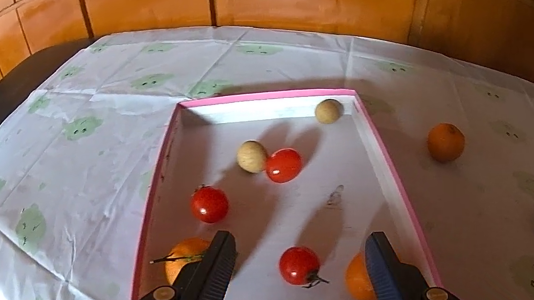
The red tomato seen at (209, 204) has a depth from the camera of 20 centimeters.
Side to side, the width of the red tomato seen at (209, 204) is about 3 centimeters.
